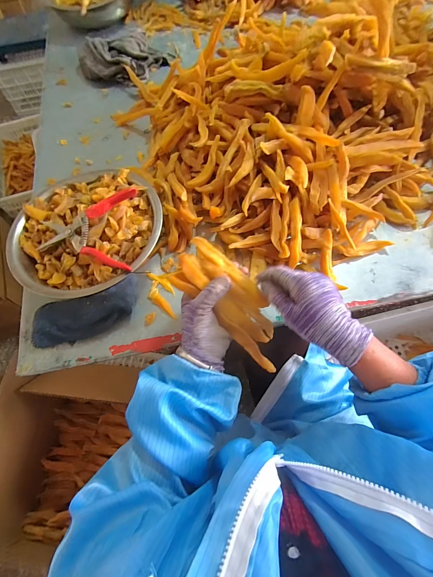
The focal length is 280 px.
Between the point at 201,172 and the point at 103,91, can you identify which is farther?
the point at 103,91

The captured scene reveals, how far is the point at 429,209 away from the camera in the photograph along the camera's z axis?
54.0 cm

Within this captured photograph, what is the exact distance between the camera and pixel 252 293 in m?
0.410

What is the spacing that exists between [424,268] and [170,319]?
44.6 cm

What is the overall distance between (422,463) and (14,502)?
845 millimetres

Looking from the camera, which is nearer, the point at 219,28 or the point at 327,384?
the point at 327,384

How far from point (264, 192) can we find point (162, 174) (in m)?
0.235

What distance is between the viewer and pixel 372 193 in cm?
52.1

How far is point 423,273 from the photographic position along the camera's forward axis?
0.485 m

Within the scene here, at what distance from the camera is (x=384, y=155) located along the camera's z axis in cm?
47.7

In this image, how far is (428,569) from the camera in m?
0.167

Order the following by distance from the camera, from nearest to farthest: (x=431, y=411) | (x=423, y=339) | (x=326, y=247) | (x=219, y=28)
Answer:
1. (x=431, y=411)
2. (x=326, y=247)
3. (x=219, y=28)
4. (x=423, y=339)

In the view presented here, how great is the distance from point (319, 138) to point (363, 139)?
83mm

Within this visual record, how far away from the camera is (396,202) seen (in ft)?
1.719

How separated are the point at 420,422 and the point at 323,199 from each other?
1.136ft

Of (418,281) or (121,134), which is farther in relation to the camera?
(121,134)

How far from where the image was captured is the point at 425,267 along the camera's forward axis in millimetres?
488

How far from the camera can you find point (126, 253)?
0.467 meters

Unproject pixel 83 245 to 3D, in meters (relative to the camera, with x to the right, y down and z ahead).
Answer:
(-0.214, -0.069, 0.458)

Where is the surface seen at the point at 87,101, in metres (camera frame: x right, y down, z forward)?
(-0.335, -0.484, 0.735)

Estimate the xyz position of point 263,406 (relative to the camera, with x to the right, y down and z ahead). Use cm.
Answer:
(8.7, 22.0, 53.1)

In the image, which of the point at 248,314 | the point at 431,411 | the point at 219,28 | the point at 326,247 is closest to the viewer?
the point at 431,411

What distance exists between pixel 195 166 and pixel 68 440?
2.563 ft
